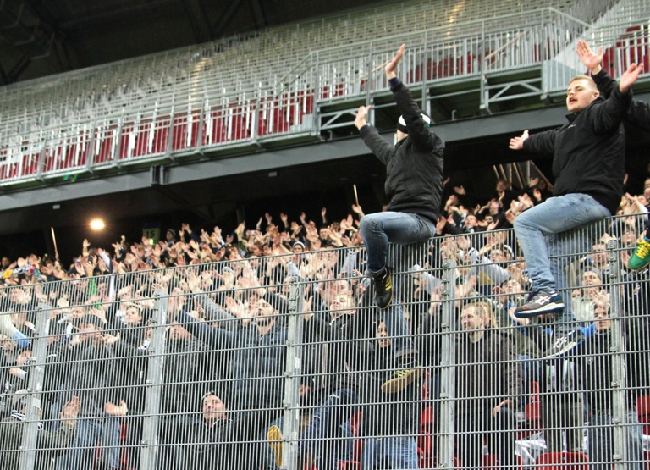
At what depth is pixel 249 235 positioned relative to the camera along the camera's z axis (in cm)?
1525

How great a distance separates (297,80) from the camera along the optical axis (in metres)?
15.9

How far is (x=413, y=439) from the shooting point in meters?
7.35

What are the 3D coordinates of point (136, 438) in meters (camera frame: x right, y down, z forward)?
(-1.63, 1.75, 8.45)

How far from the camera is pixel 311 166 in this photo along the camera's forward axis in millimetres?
15488

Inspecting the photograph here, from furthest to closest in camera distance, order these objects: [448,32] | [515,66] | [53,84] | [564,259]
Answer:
[53,84] > [448,32] > [515,66] > [564,259]

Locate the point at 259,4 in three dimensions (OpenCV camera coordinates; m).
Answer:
(-1.65, -5.81, 24.62)

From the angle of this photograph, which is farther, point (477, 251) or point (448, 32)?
point (448, 32)

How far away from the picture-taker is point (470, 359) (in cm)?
744

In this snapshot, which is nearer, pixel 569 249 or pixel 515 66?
pixel 569 249

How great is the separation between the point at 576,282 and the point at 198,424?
10.9 feet

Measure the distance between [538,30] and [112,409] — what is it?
9215 mm

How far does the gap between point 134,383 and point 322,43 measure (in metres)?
13.4

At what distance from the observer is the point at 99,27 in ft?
85.9

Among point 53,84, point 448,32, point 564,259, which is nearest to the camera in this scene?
point 564,259

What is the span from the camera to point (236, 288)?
8557mm

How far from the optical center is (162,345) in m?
8.62

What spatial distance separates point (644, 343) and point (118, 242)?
45.6ft

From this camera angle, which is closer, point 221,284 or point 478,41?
point 221,284

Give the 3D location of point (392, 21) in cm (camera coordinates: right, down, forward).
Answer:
(145, -461, 2110)

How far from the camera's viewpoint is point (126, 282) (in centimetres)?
906

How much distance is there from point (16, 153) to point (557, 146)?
12.5m

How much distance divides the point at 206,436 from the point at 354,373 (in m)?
1.41
